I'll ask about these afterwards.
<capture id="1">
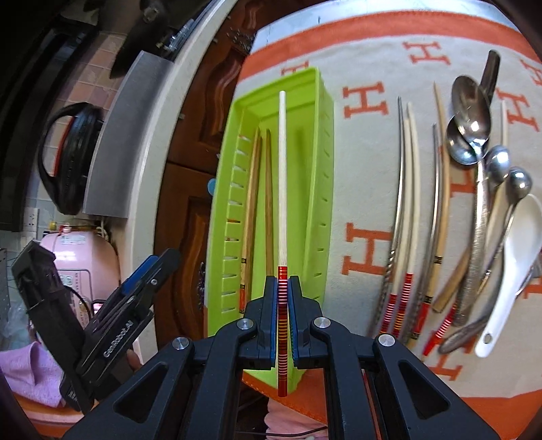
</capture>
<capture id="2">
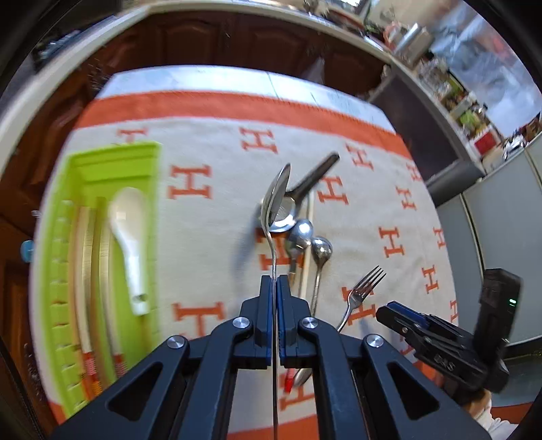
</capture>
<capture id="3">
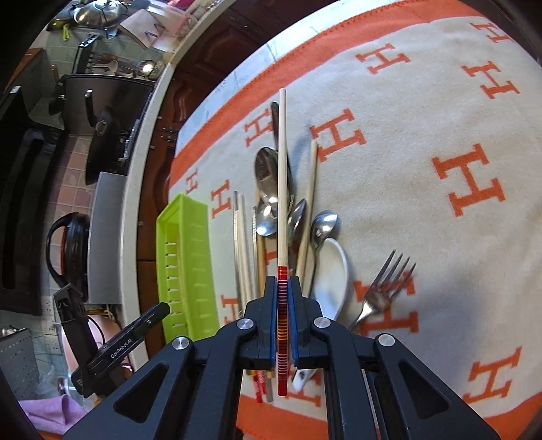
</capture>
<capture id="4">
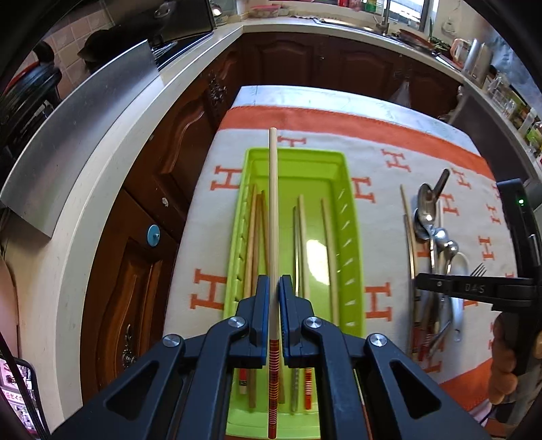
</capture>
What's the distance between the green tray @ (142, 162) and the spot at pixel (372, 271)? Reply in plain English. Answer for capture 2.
Straight-line distance, the green tray @ (142, 162) to the spot at pixel (372, 271): 29.1 cm.

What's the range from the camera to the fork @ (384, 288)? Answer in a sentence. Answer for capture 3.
The distance from the camera to the fork @ (384, 288) is 13.1 cm.

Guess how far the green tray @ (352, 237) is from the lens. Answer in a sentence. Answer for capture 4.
The green tray @ (352, 237) is at a depth of 19.2 cm.

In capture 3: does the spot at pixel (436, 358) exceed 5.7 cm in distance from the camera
yes

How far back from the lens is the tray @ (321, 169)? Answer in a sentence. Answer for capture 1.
The estimated depth of the tray @ (321, 169) from the camera is 16.0 cm.

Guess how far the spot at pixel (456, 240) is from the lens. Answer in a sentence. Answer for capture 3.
The camera sees the spot at pixel (456, 240) at a depth of 10.1 cm.

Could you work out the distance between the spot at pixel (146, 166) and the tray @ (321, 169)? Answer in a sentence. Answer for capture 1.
The spot at pixel (146, 166) and the tray @ (321, 169) sit about 27.4 cm from each other.

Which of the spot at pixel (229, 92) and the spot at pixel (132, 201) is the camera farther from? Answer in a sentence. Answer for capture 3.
From the camera's viewpoint, the farther of the spot at pixel (229, 92) and the spot at pixel (132, 201) is the spot at pixel (132, 201).

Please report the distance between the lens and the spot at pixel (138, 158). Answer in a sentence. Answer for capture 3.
Relative to the camera, the spot at pixel (138, 158) sits at a depth of 44.6 cm.

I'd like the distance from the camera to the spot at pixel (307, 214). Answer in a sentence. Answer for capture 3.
Along the camera's viewing axis, the spot at pixel (307, 214) is 17.5 cm out.

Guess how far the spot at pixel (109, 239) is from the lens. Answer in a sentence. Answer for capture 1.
The spot at pixel (109, 239) has a depth from the camera of 44.2 cm.

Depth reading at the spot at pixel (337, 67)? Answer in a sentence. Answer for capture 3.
Measured from the camera, the spot at pixel (337, 67) is 17.0 cm away.

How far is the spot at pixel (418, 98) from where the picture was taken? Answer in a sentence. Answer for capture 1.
From the lens, the spot at pixel (418, 98) is about 13.2 cm away.

